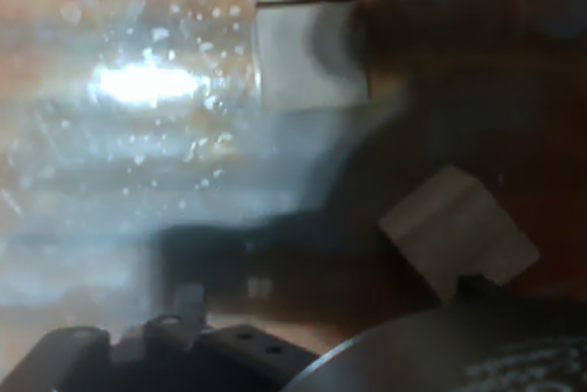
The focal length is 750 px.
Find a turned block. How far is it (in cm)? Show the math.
Location: (457, 229)
Endpoints: (418, 273), (498, 204)
Apparent size = sqrt((498 - 418)^2 + (273 - 204)^2) = 106 px
Actual size: about 3.0 cm
Distance = focal length * actual size / apparent size = 750 * 3.0 / 106 = 21.2 cm
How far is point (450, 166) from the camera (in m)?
0.239
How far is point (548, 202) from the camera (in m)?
0.240
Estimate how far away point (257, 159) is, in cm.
24.3
